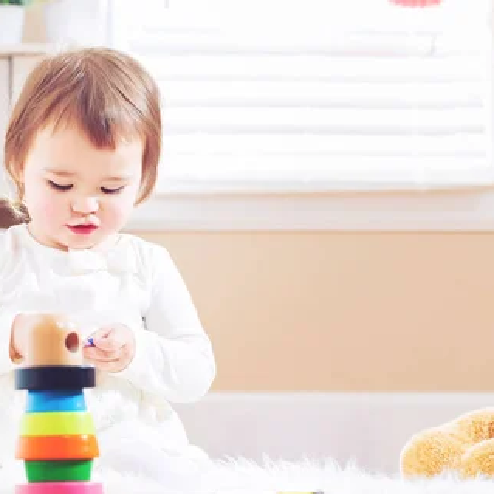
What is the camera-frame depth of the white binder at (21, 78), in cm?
314.5
